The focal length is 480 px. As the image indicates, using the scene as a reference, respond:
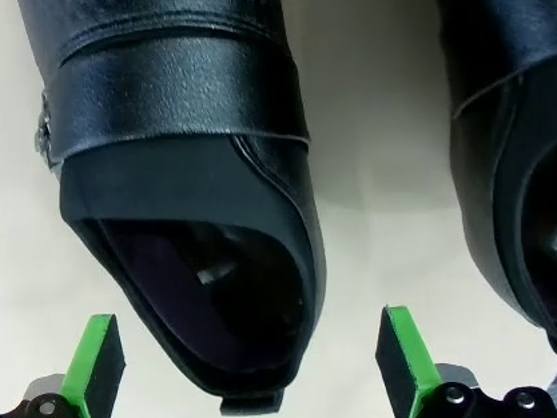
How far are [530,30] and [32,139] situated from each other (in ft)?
0.685

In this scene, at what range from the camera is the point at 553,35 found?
9.0 centimetres

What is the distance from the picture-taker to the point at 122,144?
4.09 inches

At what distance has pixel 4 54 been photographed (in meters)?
0.179

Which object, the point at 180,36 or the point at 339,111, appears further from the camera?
the point at 339,111

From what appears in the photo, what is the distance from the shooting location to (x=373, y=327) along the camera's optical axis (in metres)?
0.306

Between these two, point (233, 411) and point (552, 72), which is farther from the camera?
point (233, 411)

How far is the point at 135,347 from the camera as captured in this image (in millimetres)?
330

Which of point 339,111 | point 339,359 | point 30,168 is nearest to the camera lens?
point 339,111

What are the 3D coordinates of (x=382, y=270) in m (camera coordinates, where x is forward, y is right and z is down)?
(0.268, 0.059, 0.035)

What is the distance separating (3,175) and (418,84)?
207 millimetres

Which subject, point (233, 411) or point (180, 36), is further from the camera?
point (233, 411)

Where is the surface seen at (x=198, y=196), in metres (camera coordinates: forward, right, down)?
(0.105, -0.017, -0.003)

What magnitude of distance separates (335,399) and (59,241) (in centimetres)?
25.2

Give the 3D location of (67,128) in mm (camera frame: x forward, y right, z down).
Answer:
(109, -51, -19)

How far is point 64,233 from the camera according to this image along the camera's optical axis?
25.2cm

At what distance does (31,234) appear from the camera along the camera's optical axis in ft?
0.832

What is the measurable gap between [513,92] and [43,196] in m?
0.223

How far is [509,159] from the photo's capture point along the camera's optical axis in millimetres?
110

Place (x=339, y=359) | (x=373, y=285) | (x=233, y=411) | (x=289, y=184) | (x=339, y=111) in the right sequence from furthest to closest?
(x=339, y=359) → (x=373, y=285) → (x=339, y=111) → (x=233, y=411) → (x=289, y=184)

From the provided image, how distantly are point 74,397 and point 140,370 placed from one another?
274mm

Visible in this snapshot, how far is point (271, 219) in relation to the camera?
0.378 ft

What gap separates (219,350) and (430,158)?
12.6 centimetres
